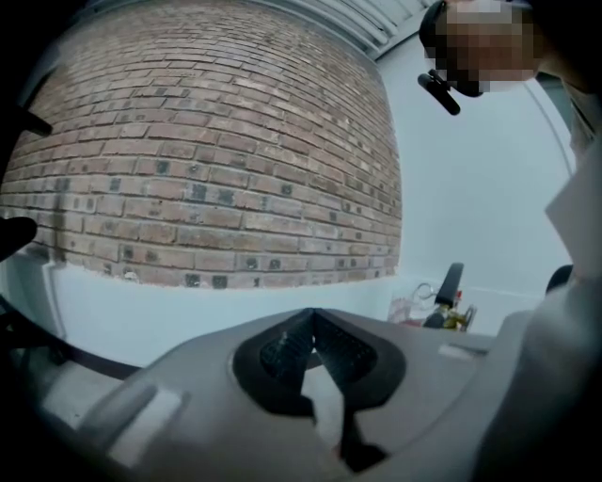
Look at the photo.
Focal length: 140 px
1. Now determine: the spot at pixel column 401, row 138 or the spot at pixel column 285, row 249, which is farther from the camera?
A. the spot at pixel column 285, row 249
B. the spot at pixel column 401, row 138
B.
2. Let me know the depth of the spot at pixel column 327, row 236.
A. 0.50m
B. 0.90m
A.
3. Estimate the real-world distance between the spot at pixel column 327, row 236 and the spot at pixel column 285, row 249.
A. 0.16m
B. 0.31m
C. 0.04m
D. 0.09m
A.
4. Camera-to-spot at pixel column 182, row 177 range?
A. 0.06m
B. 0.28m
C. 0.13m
B.
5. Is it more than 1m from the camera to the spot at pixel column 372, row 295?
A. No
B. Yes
A.
